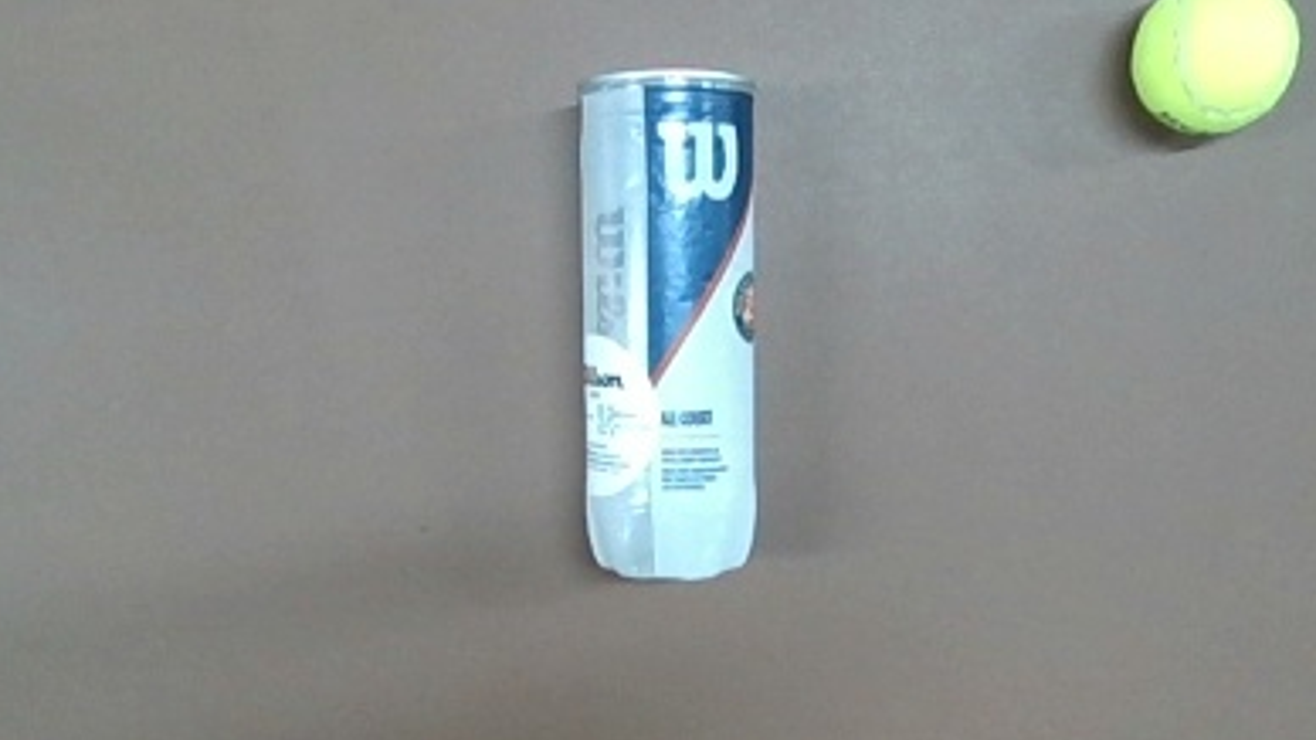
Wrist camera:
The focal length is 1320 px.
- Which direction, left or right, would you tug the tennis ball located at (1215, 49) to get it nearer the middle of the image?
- Left
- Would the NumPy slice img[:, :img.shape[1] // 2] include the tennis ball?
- No
